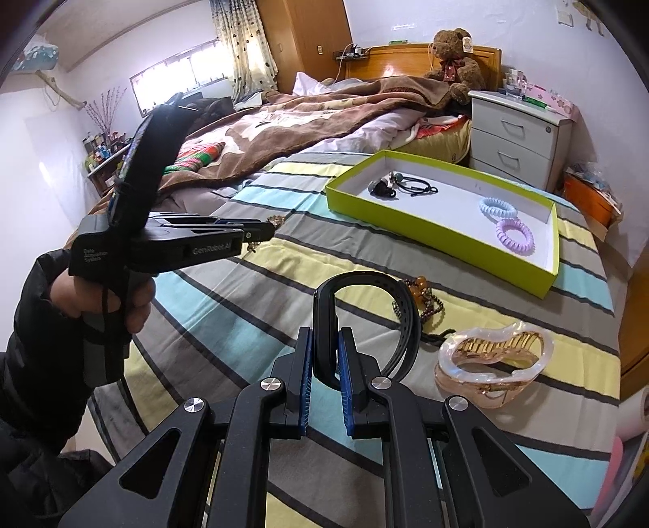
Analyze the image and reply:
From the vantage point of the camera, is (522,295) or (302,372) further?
(522,295)

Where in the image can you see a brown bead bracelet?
(426, 301)

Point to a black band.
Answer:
(365, 284)

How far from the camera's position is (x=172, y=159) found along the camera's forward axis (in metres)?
0.117

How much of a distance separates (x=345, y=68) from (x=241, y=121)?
1.312 metres

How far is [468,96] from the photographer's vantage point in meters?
0.712

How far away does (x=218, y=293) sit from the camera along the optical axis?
253 mm

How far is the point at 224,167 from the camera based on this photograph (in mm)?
678

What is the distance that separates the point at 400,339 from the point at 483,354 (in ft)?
0.282

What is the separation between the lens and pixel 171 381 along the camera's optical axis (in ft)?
0.607

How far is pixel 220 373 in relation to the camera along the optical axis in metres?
0.187

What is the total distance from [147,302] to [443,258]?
26.4 centimetres

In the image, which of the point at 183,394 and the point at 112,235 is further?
the point at 183,394

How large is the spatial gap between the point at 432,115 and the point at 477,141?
0.224 meters

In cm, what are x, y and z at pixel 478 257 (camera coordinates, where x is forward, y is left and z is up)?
(20.3, -14.7, 1.4)

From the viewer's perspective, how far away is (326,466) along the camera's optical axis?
0.127 metres

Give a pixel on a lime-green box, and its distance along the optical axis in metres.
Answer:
[442, 232], 0.215 metres

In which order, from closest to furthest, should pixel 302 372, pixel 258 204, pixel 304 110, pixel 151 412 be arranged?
pixel 302 372, pixel 151 412, pixel 258 204, pixel 304 110

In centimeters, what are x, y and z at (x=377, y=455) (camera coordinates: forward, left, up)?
(12.7, -3.6, -11.8)

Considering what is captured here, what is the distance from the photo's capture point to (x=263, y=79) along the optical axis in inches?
81.33
